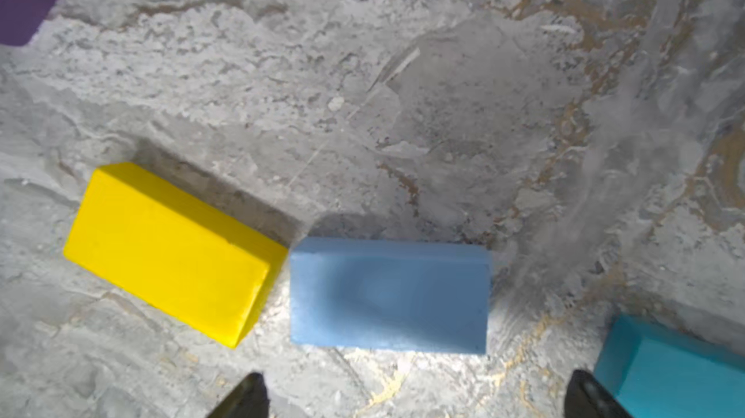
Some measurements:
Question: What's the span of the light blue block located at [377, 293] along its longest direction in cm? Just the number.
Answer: 5.8

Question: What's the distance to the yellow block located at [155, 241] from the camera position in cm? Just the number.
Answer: 11.5

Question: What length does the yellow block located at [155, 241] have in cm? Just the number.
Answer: 6.0

